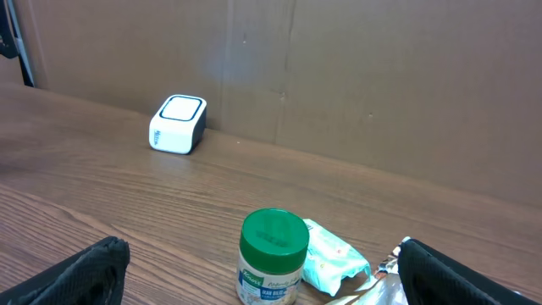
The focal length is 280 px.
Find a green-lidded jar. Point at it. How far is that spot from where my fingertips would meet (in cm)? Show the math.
Where the fingertips would meet: at (268, 252), depth ≈ 9.5 cm
Green-lidded jar: at (273, 244), depth ≈ 24.3 cm
Ahead = object depth − fingertip depth = 24.3 − 9.5 = 14.8 cm
Right of the fingertips ≈ 0.5 cm
Down from the fingertips ≈ 4.8 cm
Straight-line distance = √(ahead² + right² + down²) = √(14.8² + 0.5² + 4.8²) = 15.6 cm
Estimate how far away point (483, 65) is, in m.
0.484
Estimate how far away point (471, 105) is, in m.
0.511
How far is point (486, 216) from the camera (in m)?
0.480
